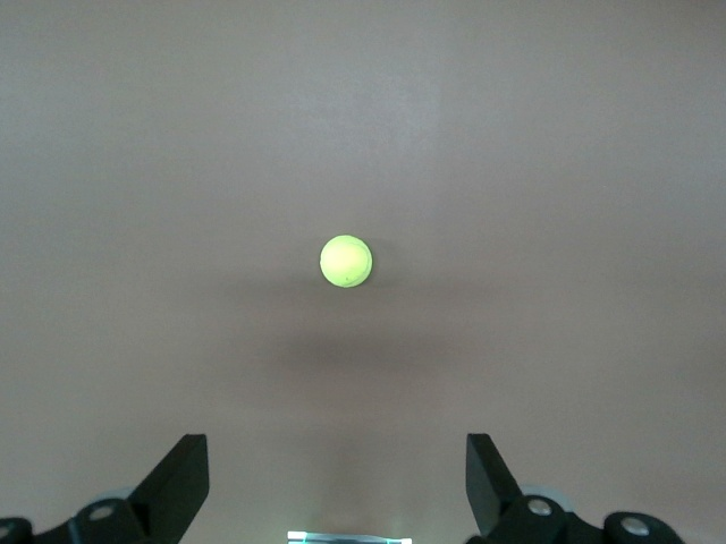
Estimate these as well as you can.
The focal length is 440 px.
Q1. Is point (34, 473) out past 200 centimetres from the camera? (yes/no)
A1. no

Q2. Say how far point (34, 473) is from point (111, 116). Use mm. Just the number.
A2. 548

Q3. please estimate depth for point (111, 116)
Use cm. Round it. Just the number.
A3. 56

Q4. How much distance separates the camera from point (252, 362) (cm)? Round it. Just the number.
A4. 62

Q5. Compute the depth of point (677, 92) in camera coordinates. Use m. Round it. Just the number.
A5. 0.54

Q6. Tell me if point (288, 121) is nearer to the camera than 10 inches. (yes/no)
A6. no

